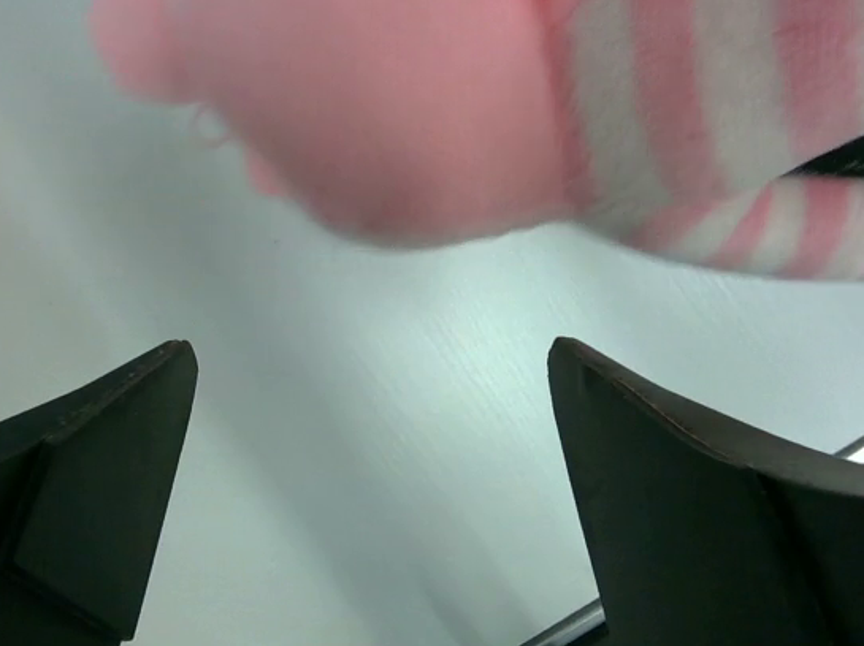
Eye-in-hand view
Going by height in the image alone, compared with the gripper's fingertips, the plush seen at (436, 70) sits higher.
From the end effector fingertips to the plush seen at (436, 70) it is 7 centimeters.
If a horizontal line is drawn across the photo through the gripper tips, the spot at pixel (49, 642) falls below it.
